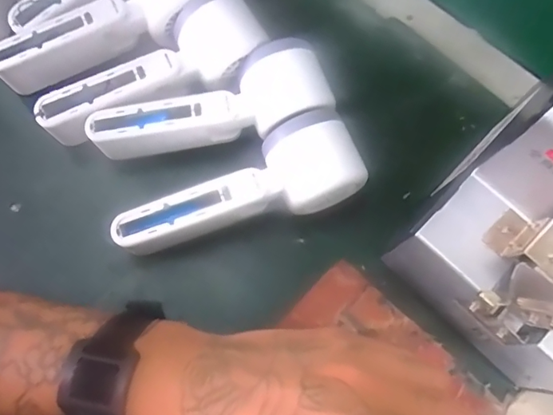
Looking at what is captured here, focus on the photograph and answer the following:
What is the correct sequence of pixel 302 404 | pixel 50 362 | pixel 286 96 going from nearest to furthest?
pixel 302 404 < pixel 50 362 < pixel 286 96

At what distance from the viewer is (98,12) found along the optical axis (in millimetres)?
331

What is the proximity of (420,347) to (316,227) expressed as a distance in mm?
104

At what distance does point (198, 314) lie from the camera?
13.29 inches

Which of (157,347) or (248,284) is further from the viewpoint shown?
(248,284)

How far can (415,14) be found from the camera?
399 millimetres

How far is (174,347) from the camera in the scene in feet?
0.796

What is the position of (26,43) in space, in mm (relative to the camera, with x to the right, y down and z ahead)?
(-172, -113, 322)

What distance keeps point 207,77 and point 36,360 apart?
20.6cm

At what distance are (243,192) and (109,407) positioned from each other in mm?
144

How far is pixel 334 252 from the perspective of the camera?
1.118 feet

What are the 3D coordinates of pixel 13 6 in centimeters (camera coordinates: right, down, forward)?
(-18.4, -14.1, 32.8)

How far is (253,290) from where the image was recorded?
34.2 cm

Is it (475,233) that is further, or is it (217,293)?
(217,293)

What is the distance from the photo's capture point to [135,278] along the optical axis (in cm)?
32.9

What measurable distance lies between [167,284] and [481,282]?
0.200 metres

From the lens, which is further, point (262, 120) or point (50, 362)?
point (262, 120)

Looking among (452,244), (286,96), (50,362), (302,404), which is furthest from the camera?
(286,96)

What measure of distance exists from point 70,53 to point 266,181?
16.8 cm

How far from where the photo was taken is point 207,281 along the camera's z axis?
0.338 meters

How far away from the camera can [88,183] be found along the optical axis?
0.357 meters

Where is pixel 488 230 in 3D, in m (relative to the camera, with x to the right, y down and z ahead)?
(0.116, 0.012, 0.267)

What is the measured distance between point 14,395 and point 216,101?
206 mm
